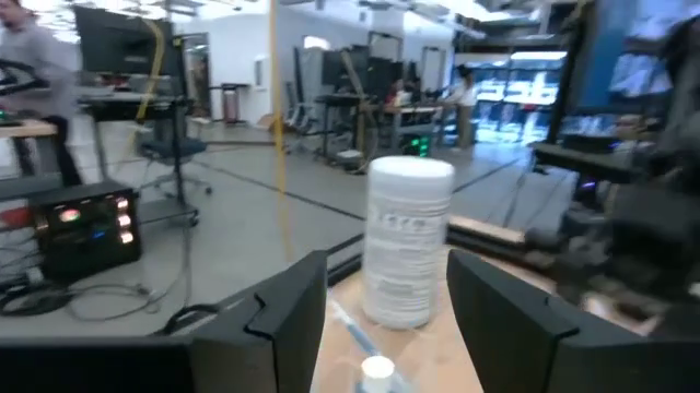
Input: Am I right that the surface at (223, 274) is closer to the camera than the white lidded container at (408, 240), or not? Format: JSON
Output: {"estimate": false}
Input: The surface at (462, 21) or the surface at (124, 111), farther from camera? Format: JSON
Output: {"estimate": "surface at (462, 21)"}
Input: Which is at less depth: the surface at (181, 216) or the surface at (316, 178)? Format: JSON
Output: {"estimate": "surface at (181, 216)"}
